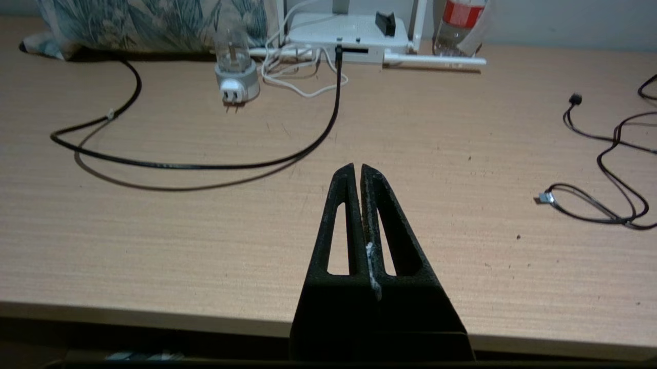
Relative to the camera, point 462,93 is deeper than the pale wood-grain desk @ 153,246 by 21 centimeters.
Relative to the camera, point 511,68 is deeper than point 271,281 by 30 centimeters.
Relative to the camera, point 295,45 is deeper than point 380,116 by 8 centimeters.
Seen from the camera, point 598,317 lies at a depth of 28 centimeters.
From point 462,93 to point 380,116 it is 15 centimeters.
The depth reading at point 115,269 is 28 centimeters.
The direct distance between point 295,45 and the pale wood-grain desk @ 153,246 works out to 39 centimeters.
